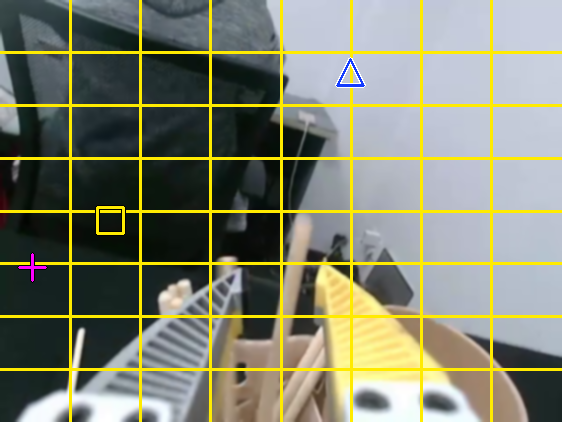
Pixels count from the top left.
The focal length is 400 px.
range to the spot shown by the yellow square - 77 cm
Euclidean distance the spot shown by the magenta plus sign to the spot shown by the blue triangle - 139 cm
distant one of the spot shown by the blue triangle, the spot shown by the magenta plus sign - The spot shown by the blue triangle
